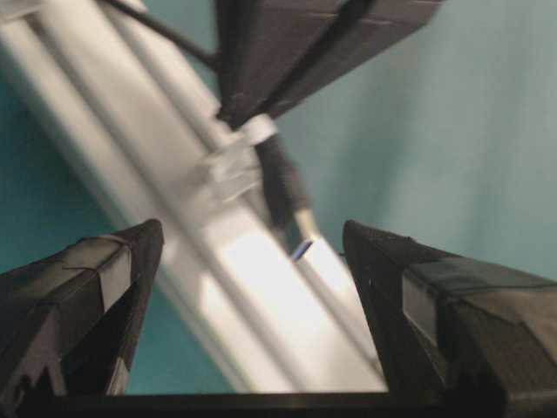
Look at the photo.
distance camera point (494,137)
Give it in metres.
0.318
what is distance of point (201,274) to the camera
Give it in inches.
7.9
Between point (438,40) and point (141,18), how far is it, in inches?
7.7
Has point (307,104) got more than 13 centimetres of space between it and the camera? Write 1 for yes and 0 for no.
1
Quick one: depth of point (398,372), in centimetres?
12.9
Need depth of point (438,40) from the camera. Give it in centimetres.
33.3
